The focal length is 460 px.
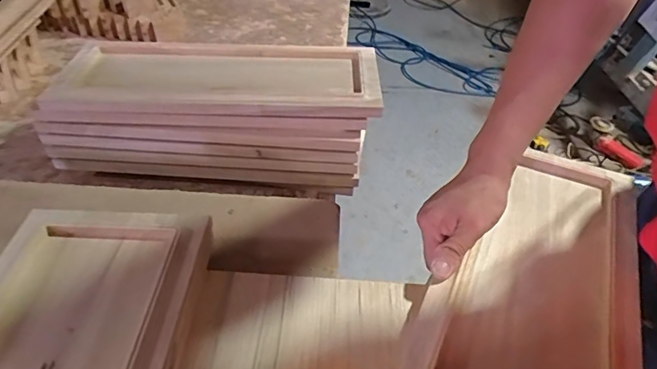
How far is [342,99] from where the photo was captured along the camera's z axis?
64.4cm

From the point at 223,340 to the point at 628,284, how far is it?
0.39m

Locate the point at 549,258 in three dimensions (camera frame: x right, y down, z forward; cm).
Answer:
(23.1, 7.7, 47.8)

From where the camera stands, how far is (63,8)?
0.97 metres

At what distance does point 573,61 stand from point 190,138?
1.578 feet

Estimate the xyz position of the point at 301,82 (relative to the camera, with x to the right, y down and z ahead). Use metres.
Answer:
(-0.040, -0.152, 0.684)

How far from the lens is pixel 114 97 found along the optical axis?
0.61 m

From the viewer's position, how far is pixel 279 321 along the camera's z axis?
0.42 meters

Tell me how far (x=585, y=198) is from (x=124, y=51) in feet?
2.23

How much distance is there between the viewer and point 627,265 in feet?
1.54

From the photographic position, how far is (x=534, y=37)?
1.491 ft

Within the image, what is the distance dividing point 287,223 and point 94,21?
788 millimetres

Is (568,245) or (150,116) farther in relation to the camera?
(150,116)

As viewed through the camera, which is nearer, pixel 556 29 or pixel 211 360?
pixel 211 360

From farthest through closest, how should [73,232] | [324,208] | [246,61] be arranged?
1. [246,61]
2. [324,208]
3. [73,232]

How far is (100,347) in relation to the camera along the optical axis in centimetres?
36.0

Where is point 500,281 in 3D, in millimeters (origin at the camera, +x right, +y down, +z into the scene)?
(170, 96, 451)

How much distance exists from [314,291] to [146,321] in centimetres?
15.4

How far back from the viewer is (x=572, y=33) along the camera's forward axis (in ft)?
1.45

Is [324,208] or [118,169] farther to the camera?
[118,169]

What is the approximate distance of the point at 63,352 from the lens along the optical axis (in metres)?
0.35

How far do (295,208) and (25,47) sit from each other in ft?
2.20

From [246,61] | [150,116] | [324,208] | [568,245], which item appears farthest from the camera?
[246,61]
